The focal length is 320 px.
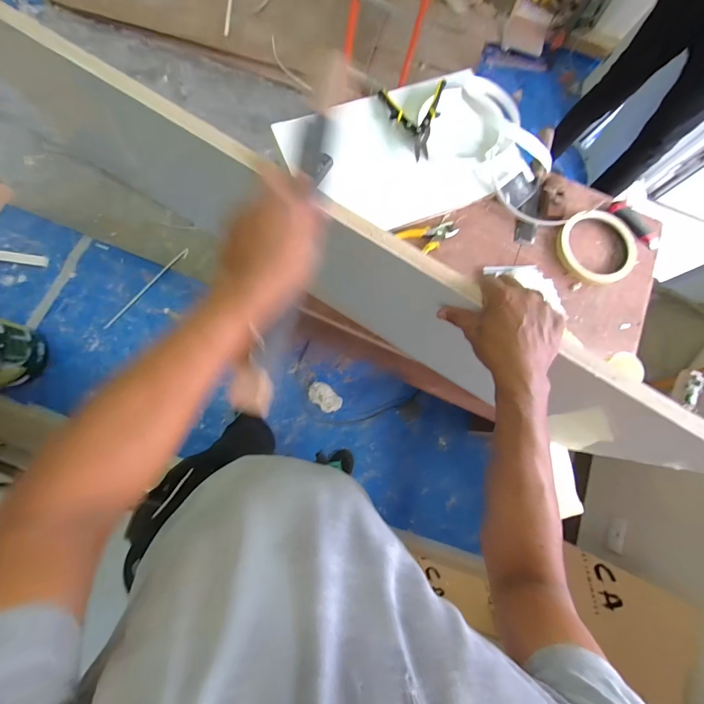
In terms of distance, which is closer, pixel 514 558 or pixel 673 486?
pixel 514 558

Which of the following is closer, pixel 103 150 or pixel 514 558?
pixel 514 558

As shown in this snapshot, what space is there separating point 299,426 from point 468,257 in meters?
1.02

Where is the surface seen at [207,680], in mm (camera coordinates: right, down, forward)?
(-64, 146, 142)

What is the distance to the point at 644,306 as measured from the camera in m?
0.79

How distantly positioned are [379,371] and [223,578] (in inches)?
52.45

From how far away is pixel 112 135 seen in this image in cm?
152.1

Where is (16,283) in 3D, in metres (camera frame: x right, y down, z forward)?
(-1.572, -0.319, 1.504)

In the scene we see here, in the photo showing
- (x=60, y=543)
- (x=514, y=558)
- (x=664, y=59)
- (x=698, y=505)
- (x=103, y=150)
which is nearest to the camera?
(x=60, y=543)

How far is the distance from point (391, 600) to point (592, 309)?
82.6 cm

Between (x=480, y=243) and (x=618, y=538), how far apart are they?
1.16m

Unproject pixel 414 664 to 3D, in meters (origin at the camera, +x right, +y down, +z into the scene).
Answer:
(0.036, 0.181, 0.186)

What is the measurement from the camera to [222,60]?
175.7 cm

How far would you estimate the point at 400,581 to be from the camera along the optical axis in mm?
259

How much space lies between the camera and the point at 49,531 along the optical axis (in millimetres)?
233

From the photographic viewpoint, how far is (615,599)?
97.6cm

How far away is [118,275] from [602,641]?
91.75 inches

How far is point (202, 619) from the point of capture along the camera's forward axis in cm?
17.2

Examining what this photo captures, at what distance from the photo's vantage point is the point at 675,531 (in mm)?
983

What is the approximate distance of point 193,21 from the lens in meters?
1.75

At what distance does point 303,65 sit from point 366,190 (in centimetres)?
151.1

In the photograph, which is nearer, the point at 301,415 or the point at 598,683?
the point at 598,683

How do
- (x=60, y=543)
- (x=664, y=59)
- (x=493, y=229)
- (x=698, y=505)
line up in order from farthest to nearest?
(x=664, y=59)
(x=698, y=505)
(x=493, y=229)
(x=60, y=543)
